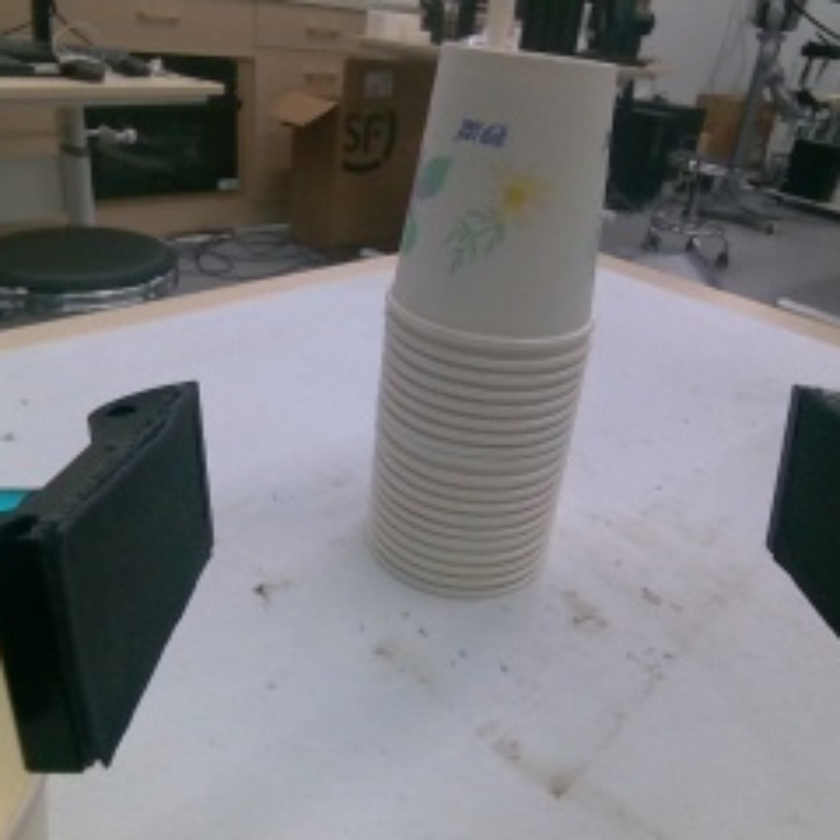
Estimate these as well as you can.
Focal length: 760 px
> Find the true width of the topmost cup. Reply in plain English.
Maybe 0.06 metres.
> What's the distance between the topmost cup at (498, 253) and the brown cardboard box at (358, 131)? Reply in plain English.
Close to 2.50 metres.
> Given the topmost cup and the brown cardboard box at (358, 131), return the one farther from the camera. Reply in plain English.
The brown cardboard box is deeper.
